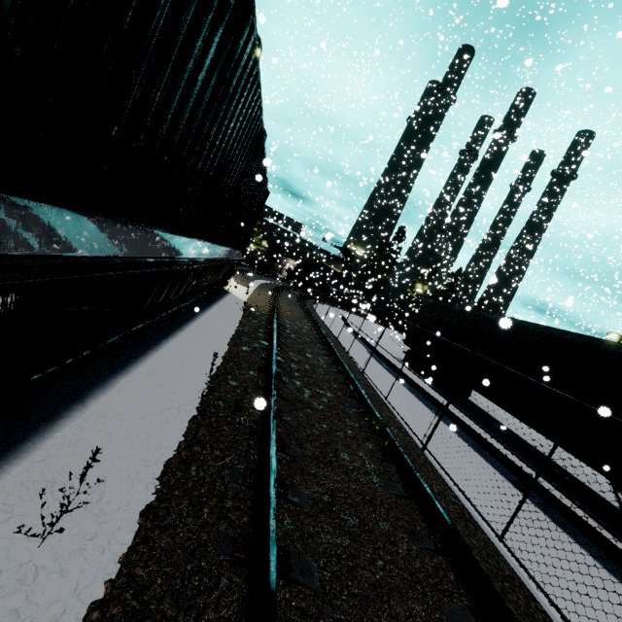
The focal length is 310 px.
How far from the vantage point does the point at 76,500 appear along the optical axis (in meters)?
2.01

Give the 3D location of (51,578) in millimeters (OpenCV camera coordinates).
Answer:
(-1339, 1384, 1607)

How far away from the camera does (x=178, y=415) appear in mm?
3408

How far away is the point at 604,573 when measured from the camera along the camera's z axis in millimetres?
5426

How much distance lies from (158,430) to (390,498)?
2.73m

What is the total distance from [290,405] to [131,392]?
90.8 inches

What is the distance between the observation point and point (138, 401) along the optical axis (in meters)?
3.21

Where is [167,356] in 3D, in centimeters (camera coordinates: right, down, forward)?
(-204, 64, 443)

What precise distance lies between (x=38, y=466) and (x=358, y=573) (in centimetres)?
245

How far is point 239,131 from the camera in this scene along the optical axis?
4.48m

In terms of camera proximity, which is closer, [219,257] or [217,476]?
[217,476]

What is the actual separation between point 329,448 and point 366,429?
53.1 inches

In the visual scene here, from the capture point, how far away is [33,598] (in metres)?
1.50

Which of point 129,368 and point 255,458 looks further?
point 129,368

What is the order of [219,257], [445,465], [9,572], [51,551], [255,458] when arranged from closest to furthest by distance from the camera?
[9,572]
[51,551]
[255,458]
[219,257]
[445,465]

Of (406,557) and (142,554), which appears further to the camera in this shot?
(406,557)

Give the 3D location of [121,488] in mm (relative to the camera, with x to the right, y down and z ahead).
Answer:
(-1385, 1300, 2279)

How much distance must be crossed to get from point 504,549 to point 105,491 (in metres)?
4.85

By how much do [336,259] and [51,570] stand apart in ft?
190

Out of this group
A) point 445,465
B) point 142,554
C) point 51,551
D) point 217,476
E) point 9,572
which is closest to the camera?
point 9,572

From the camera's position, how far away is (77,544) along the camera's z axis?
1.80m

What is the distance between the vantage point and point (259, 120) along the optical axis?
18.0 feet

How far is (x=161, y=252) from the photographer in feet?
10.2
